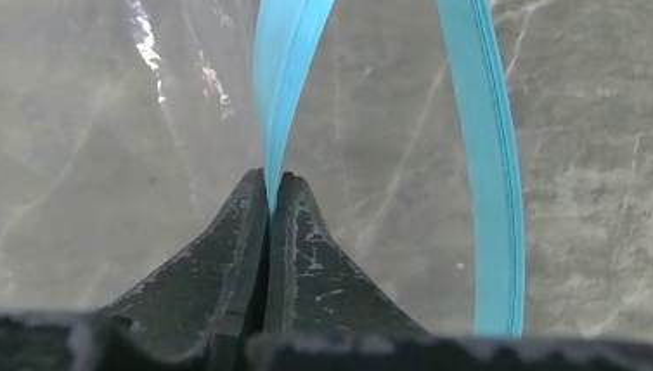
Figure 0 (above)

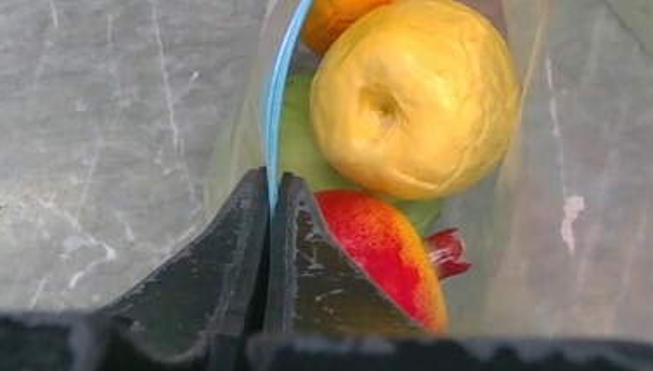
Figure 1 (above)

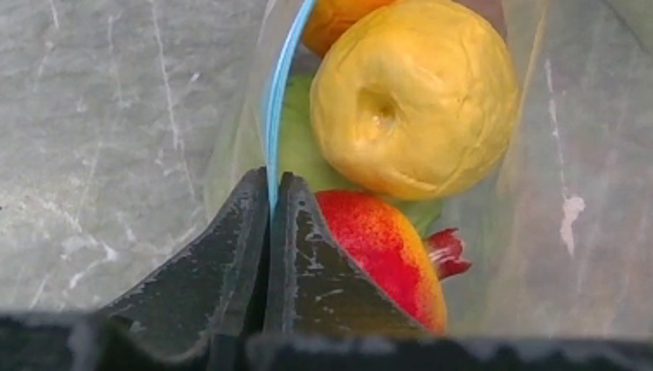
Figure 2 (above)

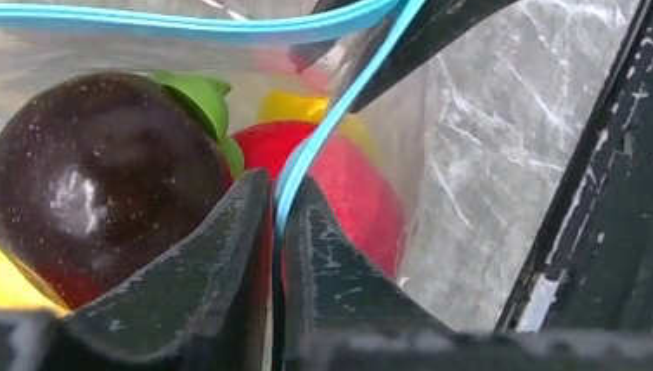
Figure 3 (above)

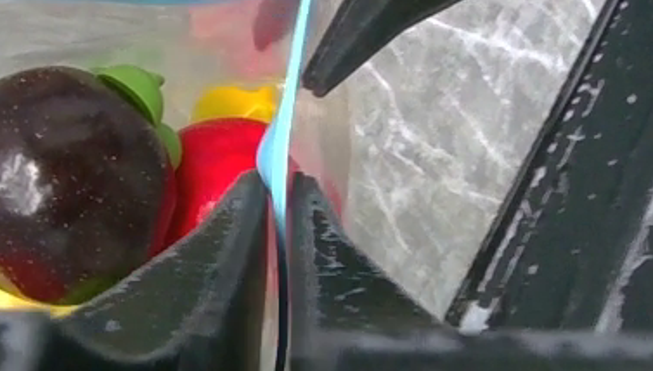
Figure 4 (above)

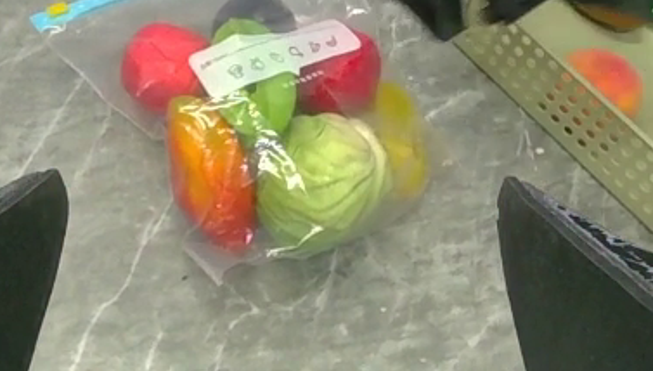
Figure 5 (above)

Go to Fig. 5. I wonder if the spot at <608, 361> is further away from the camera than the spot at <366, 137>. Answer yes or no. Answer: No
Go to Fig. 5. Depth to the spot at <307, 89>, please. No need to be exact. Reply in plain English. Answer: I'd say 50 cm.
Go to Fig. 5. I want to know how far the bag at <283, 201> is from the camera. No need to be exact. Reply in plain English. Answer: Around 48 cm.
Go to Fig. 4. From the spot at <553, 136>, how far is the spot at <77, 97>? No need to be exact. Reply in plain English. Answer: approx 30 cm
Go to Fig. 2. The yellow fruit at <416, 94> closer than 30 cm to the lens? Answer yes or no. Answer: Yes
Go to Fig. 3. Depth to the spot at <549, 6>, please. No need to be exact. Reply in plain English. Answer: 39 cm or so.
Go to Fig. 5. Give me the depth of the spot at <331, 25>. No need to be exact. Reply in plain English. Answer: It's roughly 53 cm from the lens.
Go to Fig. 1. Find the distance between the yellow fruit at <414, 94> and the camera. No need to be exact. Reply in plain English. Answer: Approximately 23 cm.
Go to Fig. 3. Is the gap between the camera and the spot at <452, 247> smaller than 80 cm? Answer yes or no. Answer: Yes
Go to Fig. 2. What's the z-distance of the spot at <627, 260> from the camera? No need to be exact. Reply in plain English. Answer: 43 cm from the camera.
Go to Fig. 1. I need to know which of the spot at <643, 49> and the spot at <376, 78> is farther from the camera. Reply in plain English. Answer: I think the spot at <643, 49>.
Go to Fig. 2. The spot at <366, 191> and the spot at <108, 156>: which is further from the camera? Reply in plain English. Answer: The spot at <108, 156>, it's more distant.
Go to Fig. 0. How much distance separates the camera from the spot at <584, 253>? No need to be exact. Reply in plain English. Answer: The depth is 36 cm.
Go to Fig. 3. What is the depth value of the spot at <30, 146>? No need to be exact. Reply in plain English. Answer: Roughly 18 cm from the viewpoint.
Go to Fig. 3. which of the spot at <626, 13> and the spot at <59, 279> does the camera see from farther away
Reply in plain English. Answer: The spot at <626, 13>.
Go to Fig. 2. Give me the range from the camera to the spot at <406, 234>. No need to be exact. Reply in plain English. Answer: That's 24 cm.
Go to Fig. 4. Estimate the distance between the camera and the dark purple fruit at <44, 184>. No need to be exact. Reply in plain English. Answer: Looks like 18 cm.
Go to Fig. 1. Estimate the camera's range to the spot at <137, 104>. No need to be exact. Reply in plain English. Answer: Close to 35 cm.
